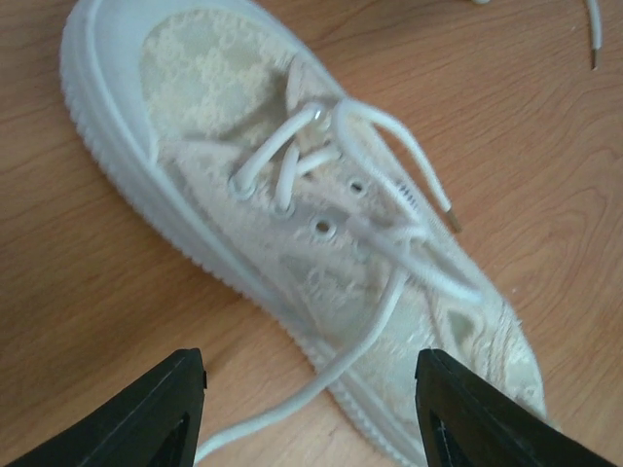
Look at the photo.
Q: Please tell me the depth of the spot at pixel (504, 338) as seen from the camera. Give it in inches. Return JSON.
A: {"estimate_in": 6.1}
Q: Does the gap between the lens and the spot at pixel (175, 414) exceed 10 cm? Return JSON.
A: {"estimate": false}
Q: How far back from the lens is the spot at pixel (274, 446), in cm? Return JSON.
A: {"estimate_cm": 16.4}
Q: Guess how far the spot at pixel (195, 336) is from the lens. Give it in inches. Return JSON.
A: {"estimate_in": 6.4}
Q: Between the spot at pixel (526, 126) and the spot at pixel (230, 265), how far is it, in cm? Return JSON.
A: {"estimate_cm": 23.5}
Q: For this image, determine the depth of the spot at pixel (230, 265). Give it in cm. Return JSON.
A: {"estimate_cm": 12.8}
